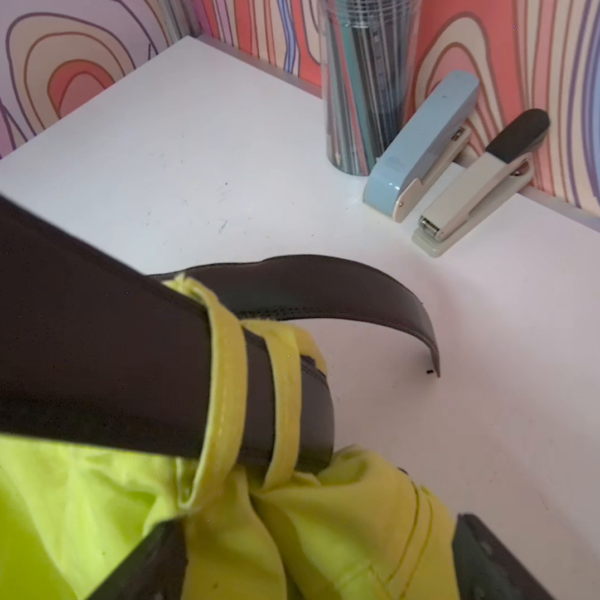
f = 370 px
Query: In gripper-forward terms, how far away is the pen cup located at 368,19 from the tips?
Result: roughly 29.3 cm
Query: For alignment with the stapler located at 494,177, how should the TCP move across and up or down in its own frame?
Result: right 15.4 cm, then up 4.6 cm
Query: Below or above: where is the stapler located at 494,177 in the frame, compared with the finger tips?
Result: above
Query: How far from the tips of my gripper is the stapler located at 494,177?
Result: roughly 33.9 cm
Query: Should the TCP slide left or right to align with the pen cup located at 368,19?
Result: right
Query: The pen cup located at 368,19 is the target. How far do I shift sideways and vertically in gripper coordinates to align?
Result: right 3.2 cm, then up 15.4 cm
